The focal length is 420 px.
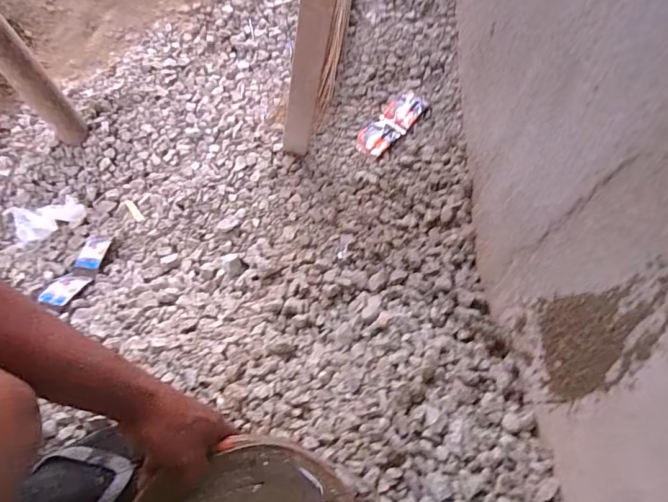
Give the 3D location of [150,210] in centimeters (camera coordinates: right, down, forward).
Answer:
(-44.9, -10.0, 103.6)

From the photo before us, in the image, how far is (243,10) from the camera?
4.630ft

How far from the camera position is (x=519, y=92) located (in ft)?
2.53

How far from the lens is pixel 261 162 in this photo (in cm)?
110.0

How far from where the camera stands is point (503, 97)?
0.85 m

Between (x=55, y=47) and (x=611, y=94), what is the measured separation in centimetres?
148.0

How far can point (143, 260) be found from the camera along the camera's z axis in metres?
0.96

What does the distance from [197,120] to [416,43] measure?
69.5cm

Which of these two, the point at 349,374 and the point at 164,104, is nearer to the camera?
the point at 349,374

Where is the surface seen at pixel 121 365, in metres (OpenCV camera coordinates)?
(-0.188, 0.101, 0.375)

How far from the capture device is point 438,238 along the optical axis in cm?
96.2

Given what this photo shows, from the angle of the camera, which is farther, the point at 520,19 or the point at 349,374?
the point at 520,19

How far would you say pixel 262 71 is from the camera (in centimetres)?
129.8

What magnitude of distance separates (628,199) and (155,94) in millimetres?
1190

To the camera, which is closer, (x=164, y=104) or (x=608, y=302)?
(x=608, y=302)

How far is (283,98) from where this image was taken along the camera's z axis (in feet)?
4.04

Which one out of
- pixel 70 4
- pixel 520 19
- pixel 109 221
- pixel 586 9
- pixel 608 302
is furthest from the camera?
pixel 70 4

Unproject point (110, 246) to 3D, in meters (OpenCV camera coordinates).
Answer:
(-0.512, -0.011, 0.968)

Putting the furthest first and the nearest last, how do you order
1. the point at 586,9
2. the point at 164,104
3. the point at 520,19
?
the point at 164,104 > the point at 520,19 > the point at 586,9

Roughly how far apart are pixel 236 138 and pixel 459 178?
59.7cm

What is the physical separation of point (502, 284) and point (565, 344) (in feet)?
0.77

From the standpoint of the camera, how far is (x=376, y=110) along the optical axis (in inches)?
47.75

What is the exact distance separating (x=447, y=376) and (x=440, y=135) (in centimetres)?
67.2
